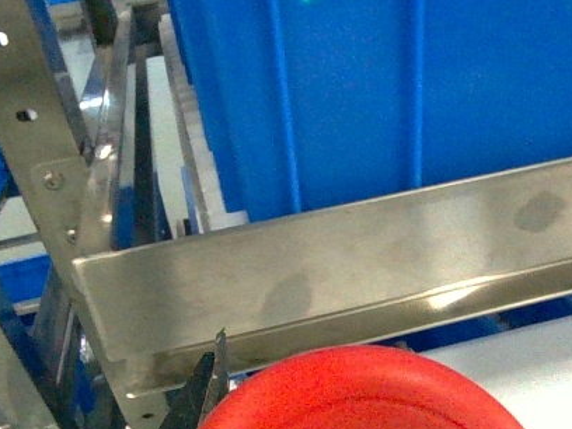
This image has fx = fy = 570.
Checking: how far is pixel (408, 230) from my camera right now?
I'd estimate 0.294 metres.
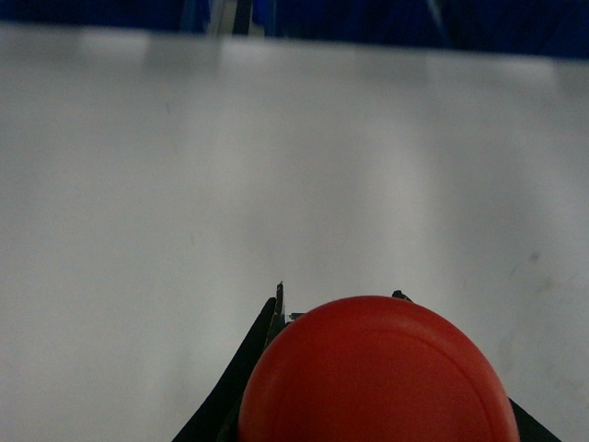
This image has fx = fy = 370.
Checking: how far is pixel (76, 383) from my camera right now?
I'd estimate 0.177 metres.
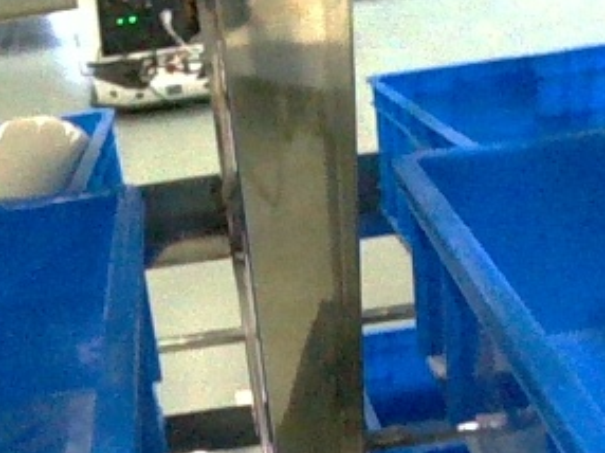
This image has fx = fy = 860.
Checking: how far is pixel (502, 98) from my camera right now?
I'd estimate 1.110 metres.
